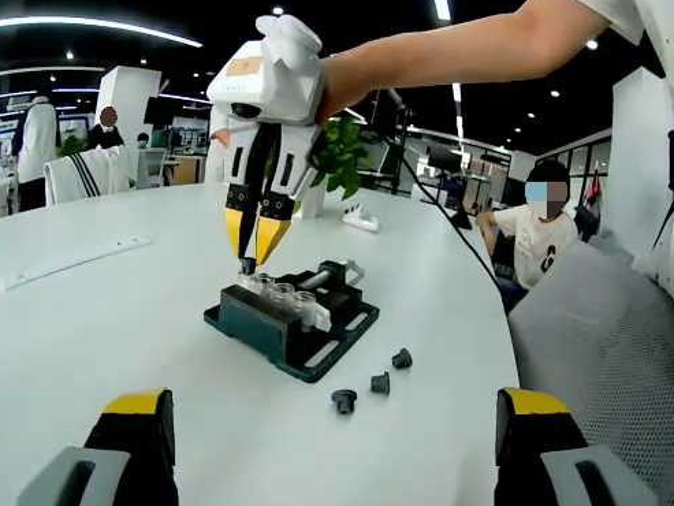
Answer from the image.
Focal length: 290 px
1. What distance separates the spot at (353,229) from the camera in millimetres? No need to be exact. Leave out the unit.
747
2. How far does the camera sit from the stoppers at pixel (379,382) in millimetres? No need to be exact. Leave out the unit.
210
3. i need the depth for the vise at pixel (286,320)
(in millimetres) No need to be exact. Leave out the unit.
215
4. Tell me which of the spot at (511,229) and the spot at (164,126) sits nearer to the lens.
spot at (511,229)
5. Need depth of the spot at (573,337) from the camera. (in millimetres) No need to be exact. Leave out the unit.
232
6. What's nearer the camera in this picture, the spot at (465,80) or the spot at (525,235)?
spot at (465,80)
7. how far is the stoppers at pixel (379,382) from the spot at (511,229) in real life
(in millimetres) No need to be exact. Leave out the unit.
1255
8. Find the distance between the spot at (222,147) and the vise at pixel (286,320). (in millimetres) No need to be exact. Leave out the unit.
1541
